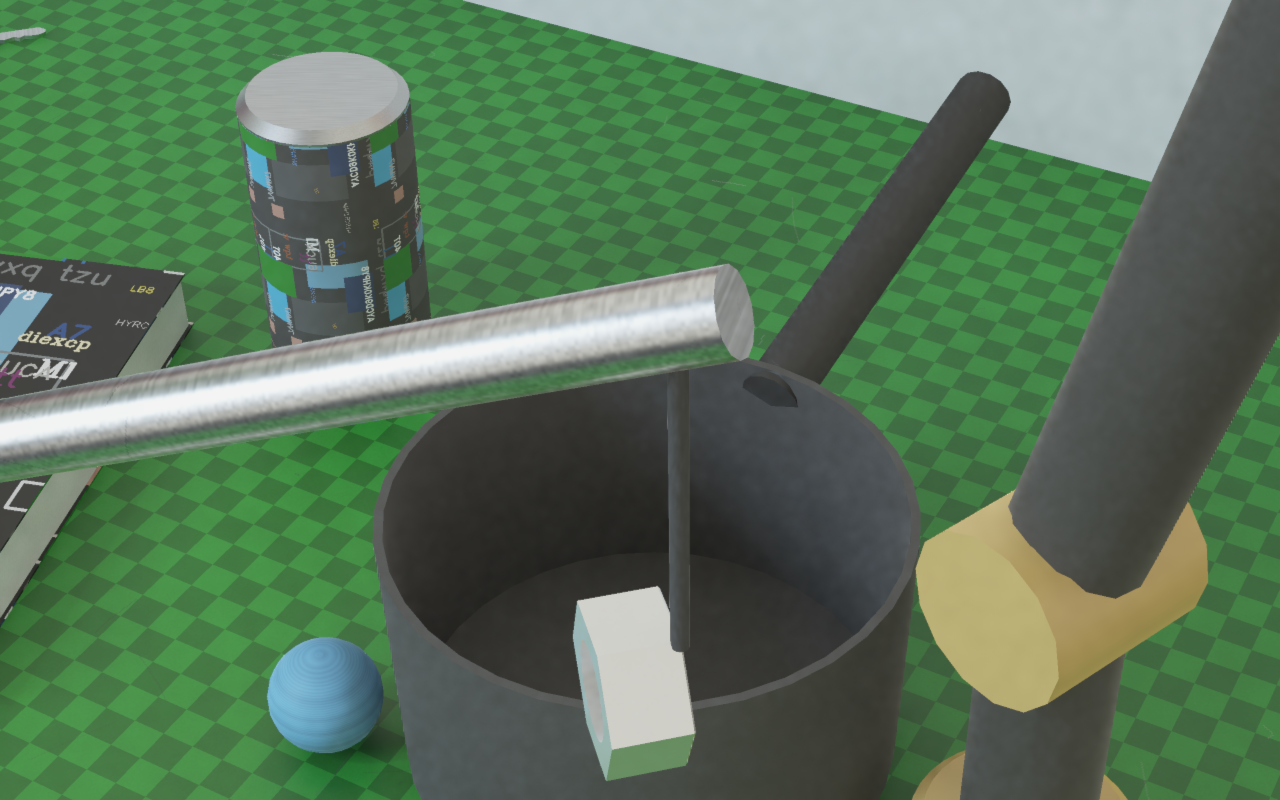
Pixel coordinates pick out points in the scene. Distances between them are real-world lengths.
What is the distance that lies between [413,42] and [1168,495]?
0.651m

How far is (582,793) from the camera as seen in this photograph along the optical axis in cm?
63.3

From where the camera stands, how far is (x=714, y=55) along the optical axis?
1068 millimetres

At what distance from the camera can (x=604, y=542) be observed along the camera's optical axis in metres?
0.786

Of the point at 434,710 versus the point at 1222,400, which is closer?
the point at 1222,400

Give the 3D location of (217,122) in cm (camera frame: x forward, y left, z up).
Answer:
(103.8, 20.3, 13.3)

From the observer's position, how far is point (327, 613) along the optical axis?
77.5cm

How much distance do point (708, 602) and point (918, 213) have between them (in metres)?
0.159

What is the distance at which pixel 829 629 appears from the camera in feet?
2.489

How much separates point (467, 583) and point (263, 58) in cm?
42.4

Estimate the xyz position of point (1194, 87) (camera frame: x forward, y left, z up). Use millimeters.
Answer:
(460, -118, 66)

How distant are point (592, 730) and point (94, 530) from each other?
497 millimetres

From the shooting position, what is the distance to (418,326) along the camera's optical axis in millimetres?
313

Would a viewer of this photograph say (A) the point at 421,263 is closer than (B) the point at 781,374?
No

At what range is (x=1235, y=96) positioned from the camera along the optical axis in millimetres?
440

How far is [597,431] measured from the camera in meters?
0.755

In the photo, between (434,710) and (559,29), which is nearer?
(434,710)
